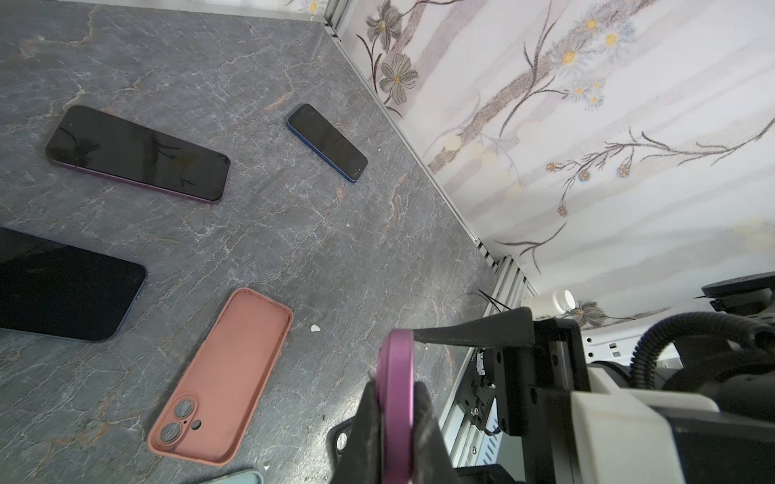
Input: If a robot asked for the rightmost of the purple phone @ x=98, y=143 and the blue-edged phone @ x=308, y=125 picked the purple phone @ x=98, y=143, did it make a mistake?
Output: Yes
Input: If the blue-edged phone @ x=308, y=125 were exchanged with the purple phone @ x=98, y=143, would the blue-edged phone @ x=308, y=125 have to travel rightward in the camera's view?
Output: No
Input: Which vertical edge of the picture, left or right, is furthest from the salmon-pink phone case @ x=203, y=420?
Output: Right
